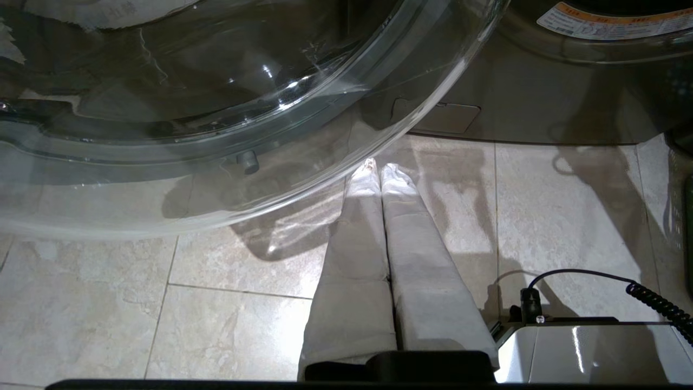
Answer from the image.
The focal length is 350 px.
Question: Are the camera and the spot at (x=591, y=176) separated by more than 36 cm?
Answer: Yes.

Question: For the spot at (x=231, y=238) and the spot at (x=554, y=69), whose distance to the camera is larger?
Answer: The spot at (x=231, y=238) lies farther out.

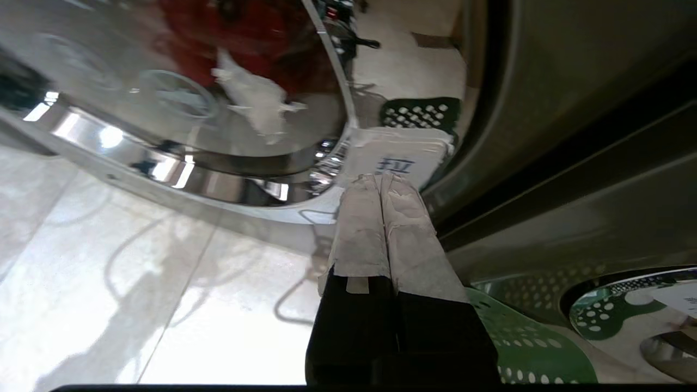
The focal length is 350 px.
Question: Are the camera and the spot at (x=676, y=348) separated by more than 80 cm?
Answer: No.

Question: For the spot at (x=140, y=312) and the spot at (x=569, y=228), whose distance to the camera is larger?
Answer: The spot at (x=140, y=312) lies farther out.

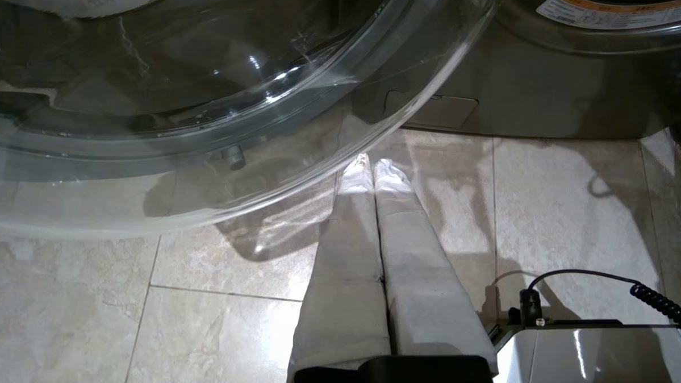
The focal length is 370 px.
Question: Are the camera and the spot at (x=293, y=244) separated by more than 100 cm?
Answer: No.

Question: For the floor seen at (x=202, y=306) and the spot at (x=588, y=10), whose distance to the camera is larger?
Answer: The floor seen at (x=202, y=306) lies farther out.

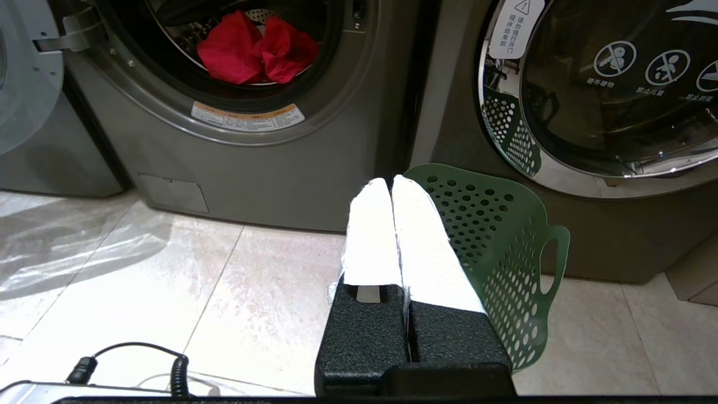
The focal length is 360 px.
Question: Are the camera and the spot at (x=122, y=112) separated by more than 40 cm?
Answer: Yes.

